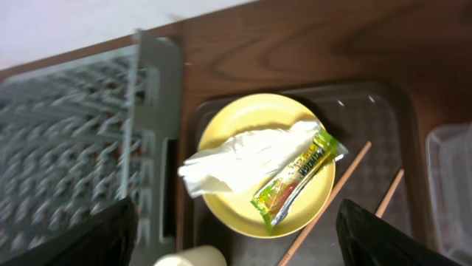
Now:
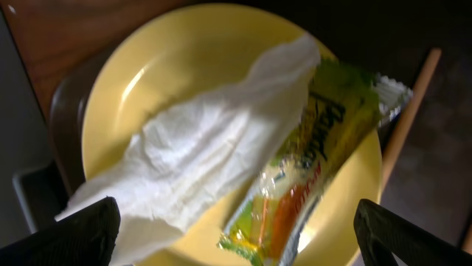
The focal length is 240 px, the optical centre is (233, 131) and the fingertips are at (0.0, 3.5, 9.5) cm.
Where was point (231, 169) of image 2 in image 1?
[270, 166]
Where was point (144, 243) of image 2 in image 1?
[213, 189]
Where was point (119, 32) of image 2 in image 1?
[236, 91]
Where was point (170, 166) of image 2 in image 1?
[243, 155]
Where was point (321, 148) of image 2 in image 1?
[311, 166]
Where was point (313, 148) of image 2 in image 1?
[308, 166]
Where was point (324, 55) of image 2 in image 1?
[321, 129]
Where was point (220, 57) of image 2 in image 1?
[281, 116]
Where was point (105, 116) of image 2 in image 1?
[216, 126]
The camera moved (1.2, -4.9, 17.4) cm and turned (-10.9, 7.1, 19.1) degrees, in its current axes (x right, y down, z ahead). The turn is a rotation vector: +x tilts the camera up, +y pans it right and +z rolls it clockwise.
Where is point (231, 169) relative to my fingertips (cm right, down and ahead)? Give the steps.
Match in image 1: (270, 166)
Lens distortion: small
Corrected for the turn = (270, 166) rotated by (10.9, -7.1, -19.1) degrees = (242, 112)
Shift in y = 112 - 169 = -57 px
Pixels from centre = 112 - 131 = -19 px
Depth = (focal length × move down - pixels from centre × move ahead) / shift = (240 × (-4.9) - (-19) × 17.4) / (-57) = (-1176 - (-330.6)) / (-57) = -845.4 / (-57) = 14.8 cm
Right of the camera = (x - centre x) × depth / focal length = (231 - 233) × 14.8 / 240 = -0.1 cm
Down from the camera = (y - centre y) × depth / focal length = (169 - 131) × 14.8 / 240 = 2.3 cm
From the fingertips = (right, down, depth) - fingertips = (-0.1, 2.3, 14.8) - (0.0, 3.5, 9.5) = (-0.1, -1.2, 5.3) cm
Between the fingers? no
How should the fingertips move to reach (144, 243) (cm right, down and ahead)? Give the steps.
Match in image 1: (213, 189)
Lens distortion: small
Corrected for the turn = (213, 189) rotated by (10.9, -7.1, -19.1) degrees = (197, 152)
Shift in y = 152 - 243 = -91 px
Pixels from centre = 152 - 131 = 21 px
Depth = (focal length × move down - pixels from centre × move ahead) / shift = (240 × (-4.9) - 21 × 17.4) / (-91) = (-1176 - 365.4) / (-91) = -1541.4 / (-91) = 16.9 cm
Right of the camera = (x - centre x) × depth / focal length = (144 - 233) × 16.9 / 240 = -6.3 cm
Down from the camera = (y - centre y) × depth / focal length = (243 - 131) × 16.9 / 240 = 7.9 cm
From the fingertips = (right, down, depth) - fingertips = (-6.3, 7.9, 16.9) - (0.0, 3.5, 9.5) = (-6.3, 4.4, 7.4) cm
Between the fingers? no
